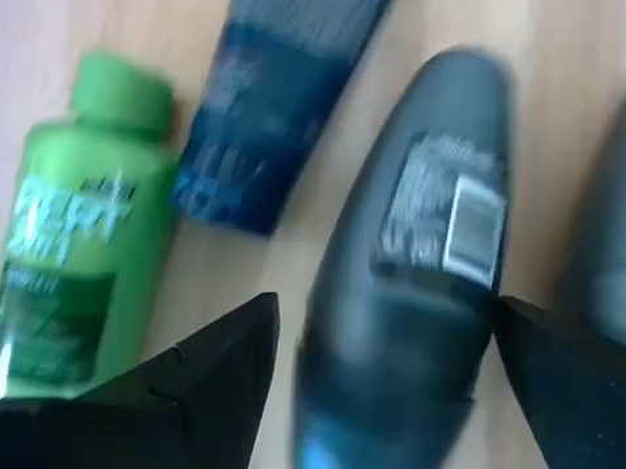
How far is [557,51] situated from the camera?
140mm

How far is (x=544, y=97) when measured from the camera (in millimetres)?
140

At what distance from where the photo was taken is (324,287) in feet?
0.334

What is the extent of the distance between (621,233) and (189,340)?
0.104 metres

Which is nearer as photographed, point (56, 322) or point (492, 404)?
point (56, 322)

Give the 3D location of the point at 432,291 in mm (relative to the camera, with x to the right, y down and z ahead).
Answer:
(27, 13, 93)

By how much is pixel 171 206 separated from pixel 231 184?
0.076 feet

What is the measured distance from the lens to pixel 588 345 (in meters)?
0.072

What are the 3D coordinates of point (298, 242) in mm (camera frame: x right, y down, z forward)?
(-5, 3, 147)

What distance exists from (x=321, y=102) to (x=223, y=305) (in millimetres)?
76

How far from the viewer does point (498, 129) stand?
0.351 feet

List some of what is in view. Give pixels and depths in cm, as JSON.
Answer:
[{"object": "dark tube", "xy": [266, 117], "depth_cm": 11.6}, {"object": "green packet", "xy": [72, 287], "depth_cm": 11.4}, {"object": "grey rounded container", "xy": [411, 272], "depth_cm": 9.4}]

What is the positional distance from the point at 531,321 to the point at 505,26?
0.353 feet

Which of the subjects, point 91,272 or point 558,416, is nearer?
point 558,416

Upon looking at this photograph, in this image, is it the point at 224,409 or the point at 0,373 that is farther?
the point at 0,373

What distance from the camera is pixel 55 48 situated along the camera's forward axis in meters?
0.149

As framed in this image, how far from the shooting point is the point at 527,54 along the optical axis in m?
0.140

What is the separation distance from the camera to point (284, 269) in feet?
0.484
